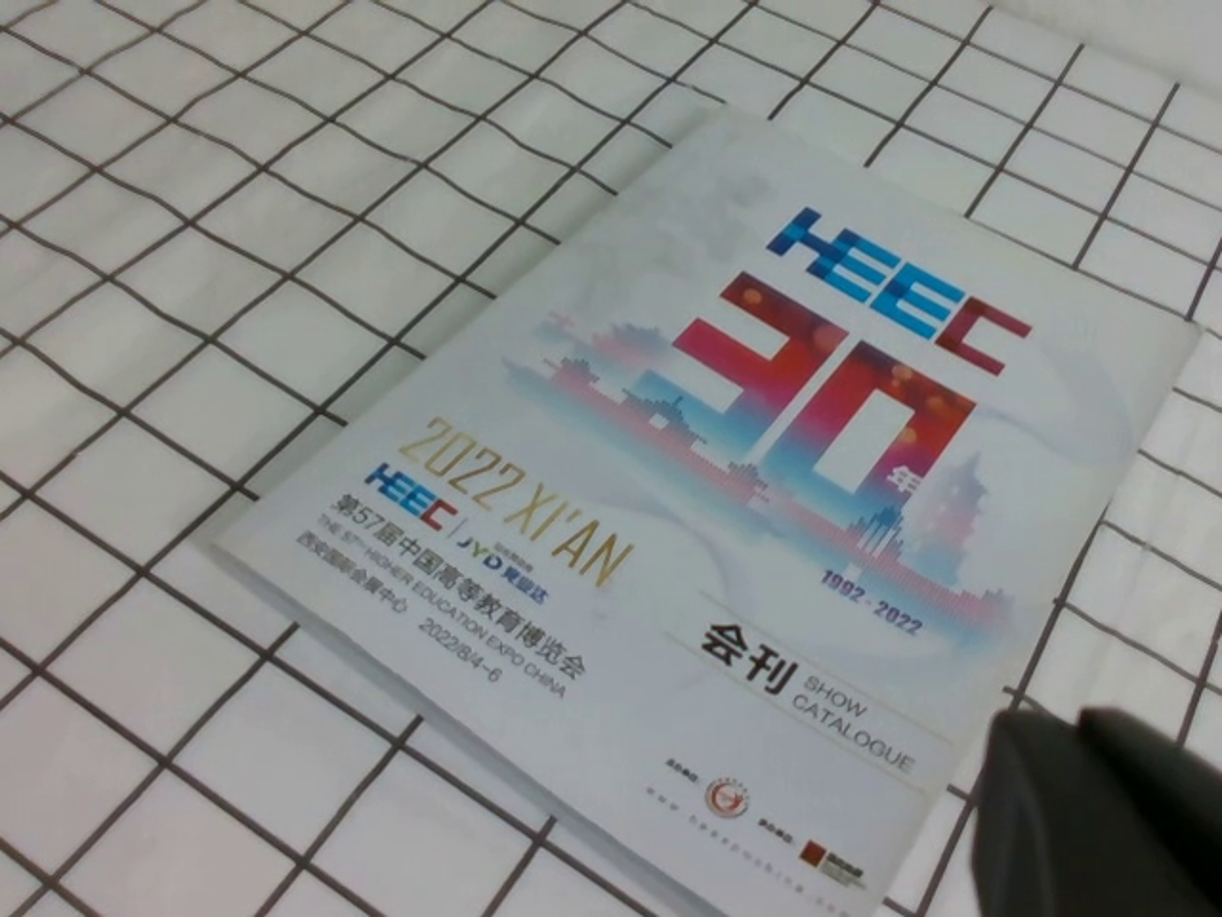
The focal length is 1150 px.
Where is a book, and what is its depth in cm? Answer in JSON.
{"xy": [726, 499], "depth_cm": 37.5}
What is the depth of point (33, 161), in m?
0.45
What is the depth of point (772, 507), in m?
0.38
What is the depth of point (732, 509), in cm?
37.3
